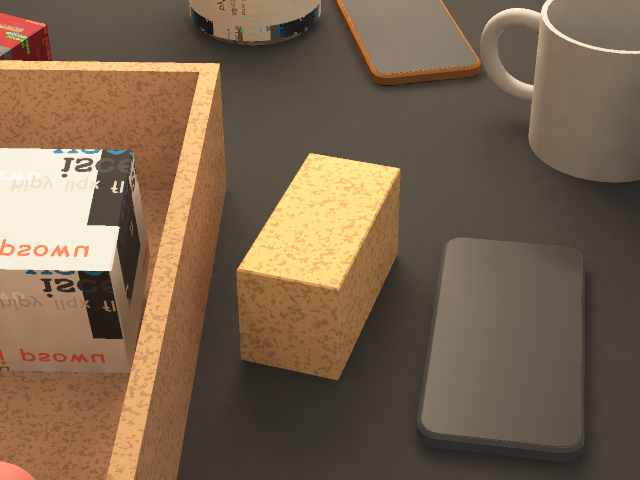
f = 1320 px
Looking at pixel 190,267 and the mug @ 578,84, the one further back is the mug @ 578,84.
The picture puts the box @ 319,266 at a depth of 57 cm.
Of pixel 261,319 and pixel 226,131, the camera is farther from pixel 226,131.
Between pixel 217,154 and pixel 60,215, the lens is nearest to pixel 60,215.
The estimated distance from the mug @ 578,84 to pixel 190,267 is 24 cm.
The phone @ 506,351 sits 59 cm from the camera.
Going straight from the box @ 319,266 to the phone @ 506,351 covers 9 cm.
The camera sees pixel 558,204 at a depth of 70 cm.
